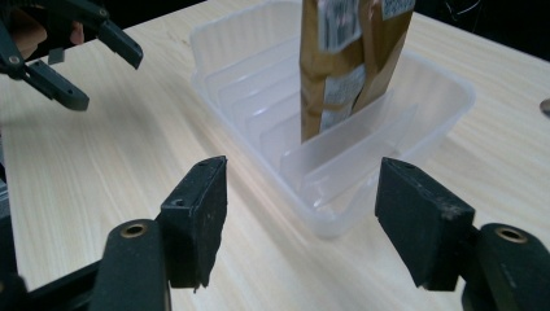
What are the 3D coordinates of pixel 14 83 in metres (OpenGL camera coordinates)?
(-0.377, 0.104, -0.407)

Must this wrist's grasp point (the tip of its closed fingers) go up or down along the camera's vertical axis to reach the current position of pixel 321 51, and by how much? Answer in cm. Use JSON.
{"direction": "up", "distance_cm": 7.0}

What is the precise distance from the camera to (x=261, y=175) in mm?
277

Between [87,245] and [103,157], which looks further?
[103,157]

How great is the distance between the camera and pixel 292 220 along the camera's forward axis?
9.62 inches

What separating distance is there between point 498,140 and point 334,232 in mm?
208

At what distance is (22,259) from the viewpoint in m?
0.24

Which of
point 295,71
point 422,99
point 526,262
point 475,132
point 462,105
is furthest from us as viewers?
point 295,71

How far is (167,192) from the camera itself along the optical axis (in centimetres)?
27.2

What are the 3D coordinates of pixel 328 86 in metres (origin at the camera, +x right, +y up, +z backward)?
(0.037, 0.047, -0.190)

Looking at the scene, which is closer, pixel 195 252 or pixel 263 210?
pixel 195 252

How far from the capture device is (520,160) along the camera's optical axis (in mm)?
270

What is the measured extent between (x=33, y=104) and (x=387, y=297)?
0.47 metres

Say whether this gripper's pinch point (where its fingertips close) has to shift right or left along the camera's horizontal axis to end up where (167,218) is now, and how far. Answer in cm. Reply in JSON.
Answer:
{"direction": "left", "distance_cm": 3.4}

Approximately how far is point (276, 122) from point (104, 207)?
0.19m

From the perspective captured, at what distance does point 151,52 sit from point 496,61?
0.49 m

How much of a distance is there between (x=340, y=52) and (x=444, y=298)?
18.6 centimetres

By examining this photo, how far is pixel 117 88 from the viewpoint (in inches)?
15.07

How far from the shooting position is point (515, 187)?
0.25 metres

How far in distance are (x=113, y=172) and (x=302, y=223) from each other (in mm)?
202

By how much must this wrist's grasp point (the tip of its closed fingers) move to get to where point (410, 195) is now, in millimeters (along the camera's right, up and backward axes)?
(30, -5, 33)

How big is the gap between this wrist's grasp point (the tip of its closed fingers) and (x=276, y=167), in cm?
16.8

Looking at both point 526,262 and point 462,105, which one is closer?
point 526,262

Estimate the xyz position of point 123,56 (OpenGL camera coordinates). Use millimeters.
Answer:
(-140, 92, -260)

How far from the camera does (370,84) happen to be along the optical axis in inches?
8.38

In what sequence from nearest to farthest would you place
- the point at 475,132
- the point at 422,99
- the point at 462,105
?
the point at 462,105 → the point at 422,99 → the point at 475,132

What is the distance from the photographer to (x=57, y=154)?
31.4cm
